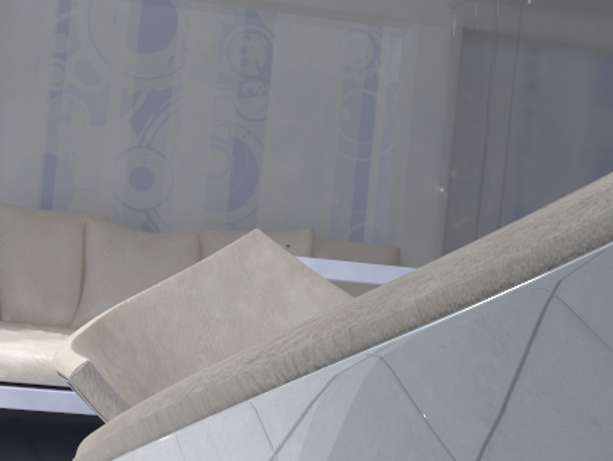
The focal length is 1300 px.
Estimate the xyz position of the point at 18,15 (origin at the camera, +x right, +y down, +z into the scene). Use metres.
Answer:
(-1.25, -0.94, 5.61)

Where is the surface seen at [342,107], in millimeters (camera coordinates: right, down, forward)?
(159, -556, 6007)

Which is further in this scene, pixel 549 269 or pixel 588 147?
pixel 588 147

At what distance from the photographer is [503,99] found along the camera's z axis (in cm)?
527

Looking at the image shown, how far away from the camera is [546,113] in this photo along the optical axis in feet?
16.1

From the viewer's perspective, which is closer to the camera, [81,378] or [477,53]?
[81,378]

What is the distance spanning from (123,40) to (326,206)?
118 cm

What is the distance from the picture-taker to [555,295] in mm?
695

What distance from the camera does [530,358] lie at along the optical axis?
716 millimetres

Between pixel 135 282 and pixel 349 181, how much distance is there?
1219 mm

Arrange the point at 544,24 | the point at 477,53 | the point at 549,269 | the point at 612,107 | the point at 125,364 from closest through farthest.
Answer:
the point at 549,269 < the point at 125,364 < the point at 612,107 < the point at 544,24 < the point at 477,53

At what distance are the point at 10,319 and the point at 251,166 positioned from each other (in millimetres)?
1330

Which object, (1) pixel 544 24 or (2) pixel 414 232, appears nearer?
(1) pixel 544 24

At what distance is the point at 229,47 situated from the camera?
5.87 m

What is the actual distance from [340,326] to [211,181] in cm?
510

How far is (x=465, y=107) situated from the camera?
564cm

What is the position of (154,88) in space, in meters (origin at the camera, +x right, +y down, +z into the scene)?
(-0.67, -0.63, 5.77)

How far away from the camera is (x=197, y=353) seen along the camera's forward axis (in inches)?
110

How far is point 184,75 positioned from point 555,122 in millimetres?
1747

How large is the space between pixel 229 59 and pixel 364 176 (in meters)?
0.82

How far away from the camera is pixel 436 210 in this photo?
19.4 feet

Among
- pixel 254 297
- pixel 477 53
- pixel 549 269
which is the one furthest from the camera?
pixel 477 53

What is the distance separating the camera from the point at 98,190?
18.7ft
